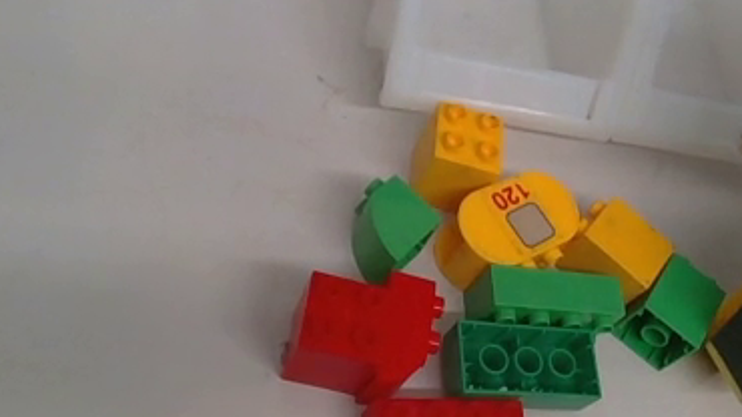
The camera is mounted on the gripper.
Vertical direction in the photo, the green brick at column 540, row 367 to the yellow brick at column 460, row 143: up.
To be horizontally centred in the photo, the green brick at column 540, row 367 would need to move left.
